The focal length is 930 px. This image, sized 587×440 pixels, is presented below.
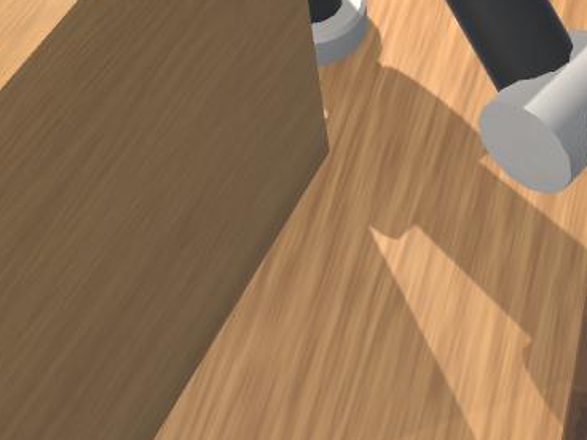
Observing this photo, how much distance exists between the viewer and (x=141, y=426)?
0.623 metres

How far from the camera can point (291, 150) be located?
698 mm

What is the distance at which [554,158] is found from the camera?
1.853 ft

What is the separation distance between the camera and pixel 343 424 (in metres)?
0.636

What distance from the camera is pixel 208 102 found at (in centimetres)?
56.0

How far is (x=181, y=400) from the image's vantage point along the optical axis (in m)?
0.662

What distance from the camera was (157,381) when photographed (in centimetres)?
62.2

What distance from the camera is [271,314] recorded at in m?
0.692

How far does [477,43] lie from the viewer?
0.591 metres
